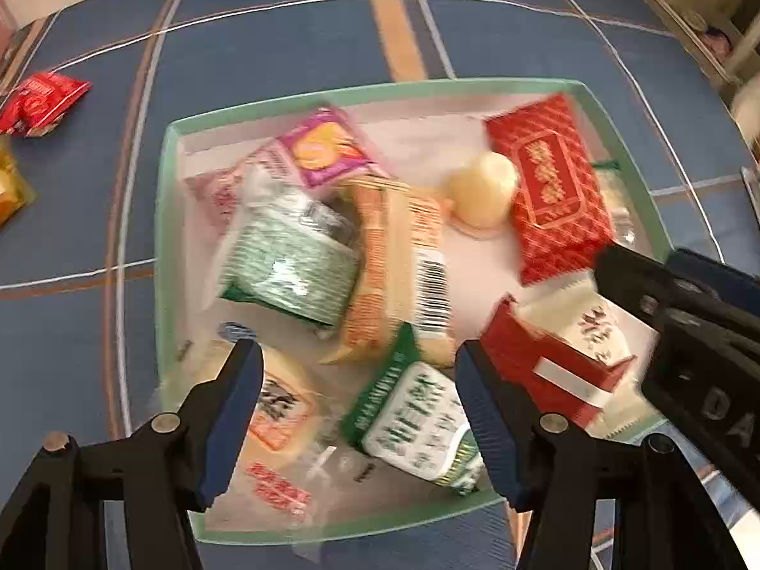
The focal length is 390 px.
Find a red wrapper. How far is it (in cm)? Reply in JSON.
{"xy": [557, 213], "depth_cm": 19.5}
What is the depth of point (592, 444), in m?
0.06
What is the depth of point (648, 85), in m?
0.29
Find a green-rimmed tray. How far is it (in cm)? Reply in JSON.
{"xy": [225, 132], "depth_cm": 23.0}
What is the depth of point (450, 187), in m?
0.22
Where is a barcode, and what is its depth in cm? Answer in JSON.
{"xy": [430, 270], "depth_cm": 17.0}
